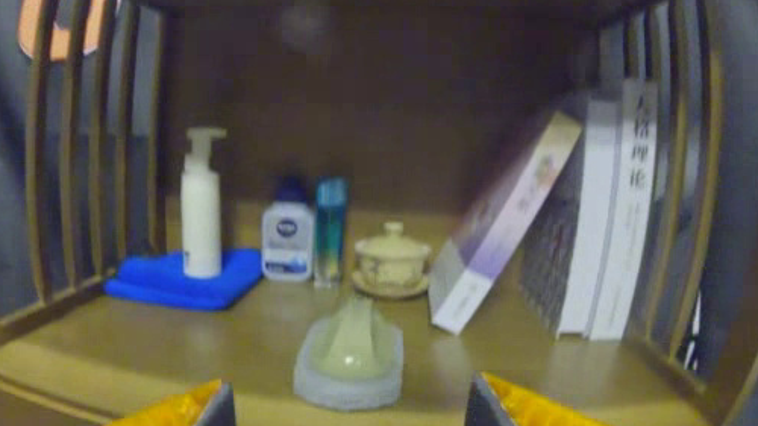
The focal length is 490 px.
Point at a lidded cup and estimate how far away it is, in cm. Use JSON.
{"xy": [393, 259], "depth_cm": 49.1}
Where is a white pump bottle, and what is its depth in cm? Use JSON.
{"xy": [202, 202], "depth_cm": 52.4}
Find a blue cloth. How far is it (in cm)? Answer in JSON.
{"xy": [179, 279], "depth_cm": 46.3}
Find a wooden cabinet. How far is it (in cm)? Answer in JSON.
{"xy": [360, 99], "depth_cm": 55.6}
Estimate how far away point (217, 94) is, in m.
0.578
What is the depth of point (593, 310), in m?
0.389
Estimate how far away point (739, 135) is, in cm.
69.8
